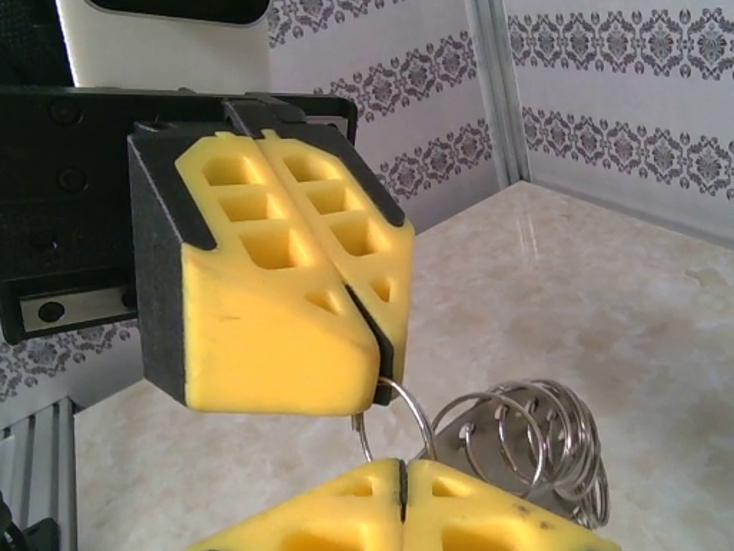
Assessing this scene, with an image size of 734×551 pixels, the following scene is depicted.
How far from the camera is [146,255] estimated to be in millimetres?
116

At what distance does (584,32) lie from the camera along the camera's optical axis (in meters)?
0.679

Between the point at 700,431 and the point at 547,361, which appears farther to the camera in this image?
the point at 547,361

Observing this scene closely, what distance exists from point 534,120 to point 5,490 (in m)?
0.819

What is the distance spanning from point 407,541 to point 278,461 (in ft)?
1.626

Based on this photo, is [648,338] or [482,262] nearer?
[648,338]

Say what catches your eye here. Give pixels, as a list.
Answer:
- coils (538, 438)

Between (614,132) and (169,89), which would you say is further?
(614,132)

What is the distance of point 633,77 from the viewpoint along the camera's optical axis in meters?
0.645

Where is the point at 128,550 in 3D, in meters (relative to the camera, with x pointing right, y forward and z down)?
(-0.207, 0.497, 0.239)

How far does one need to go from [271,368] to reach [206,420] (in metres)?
0.554

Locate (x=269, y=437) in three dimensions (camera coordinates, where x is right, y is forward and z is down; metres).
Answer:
(-0.096, 0.564, 0.160)

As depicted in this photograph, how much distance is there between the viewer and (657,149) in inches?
25.90

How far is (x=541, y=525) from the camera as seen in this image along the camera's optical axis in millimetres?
68

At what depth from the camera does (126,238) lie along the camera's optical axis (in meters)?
0.144

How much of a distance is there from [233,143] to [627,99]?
670 millimetres

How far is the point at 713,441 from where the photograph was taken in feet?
1.341

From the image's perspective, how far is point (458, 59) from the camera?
0.817 m
